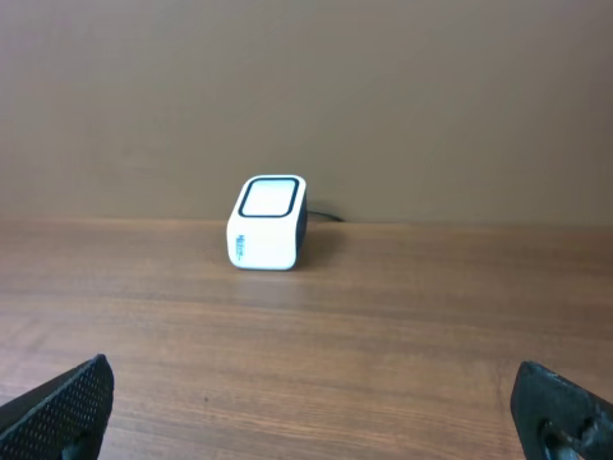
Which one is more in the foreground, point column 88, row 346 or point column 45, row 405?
point column 45, row 405
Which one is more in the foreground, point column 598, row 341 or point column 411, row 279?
point column 598, row 341
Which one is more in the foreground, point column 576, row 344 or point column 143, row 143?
point column 576, row 344
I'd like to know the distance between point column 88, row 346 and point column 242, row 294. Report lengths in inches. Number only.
6.4
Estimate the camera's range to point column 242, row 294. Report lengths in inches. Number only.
19.0
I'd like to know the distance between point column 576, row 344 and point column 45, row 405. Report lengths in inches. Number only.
16.4
